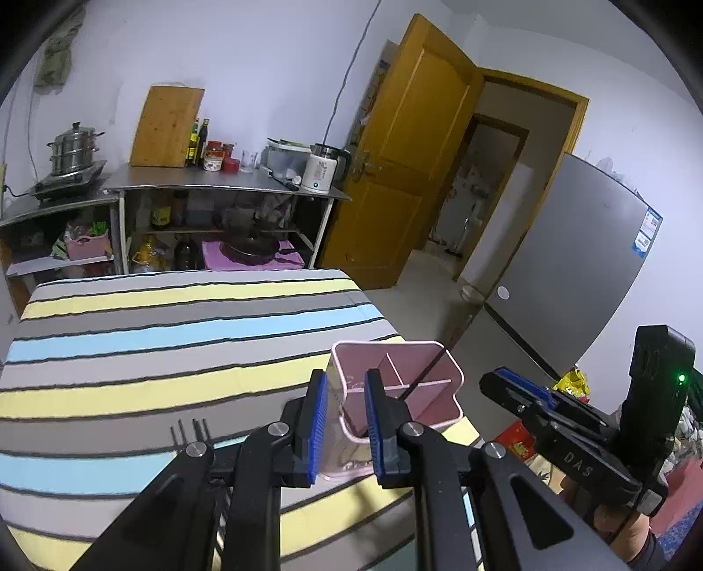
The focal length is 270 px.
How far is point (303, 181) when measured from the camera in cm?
119.7

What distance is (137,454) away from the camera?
200 mm

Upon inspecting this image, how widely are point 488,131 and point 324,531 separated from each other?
3748mm

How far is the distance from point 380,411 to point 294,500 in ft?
0.788

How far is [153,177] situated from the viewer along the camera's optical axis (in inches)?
32.68

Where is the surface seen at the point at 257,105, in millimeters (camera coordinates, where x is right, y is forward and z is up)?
(-493, 1111, 1105)

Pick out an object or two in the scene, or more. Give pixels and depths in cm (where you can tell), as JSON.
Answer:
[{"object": "wooden door", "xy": [404, 176], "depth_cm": 155.5}, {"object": "pink divided utensil holder", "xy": [409, 387], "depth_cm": 27.0}, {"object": "black fork", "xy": [197, 430], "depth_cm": 26.0}, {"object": "striped tablecloth", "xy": [154, 343], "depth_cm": 32.6}, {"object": "grey fridge", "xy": [580, 264]}]

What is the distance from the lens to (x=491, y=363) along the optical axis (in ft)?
3.495

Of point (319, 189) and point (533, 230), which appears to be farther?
point (319, 189)

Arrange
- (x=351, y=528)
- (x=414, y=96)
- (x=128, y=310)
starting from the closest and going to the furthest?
1. (x=351, y=528)
2. (x=128, y=310)
3. (x=414, y=96)

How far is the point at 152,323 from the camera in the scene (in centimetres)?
35.0

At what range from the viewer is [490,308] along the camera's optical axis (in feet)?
3.475

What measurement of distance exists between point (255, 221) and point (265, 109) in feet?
2.202

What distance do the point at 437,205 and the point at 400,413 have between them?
3531mm

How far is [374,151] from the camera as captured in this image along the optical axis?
51.93 inches

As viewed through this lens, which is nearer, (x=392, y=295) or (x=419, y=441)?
(x=419, y=441)

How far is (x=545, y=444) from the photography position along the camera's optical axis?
0.344 feet

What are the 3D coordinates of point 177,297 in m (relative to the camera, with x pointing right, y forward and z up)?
(-0.306, 0.417, 0.018)
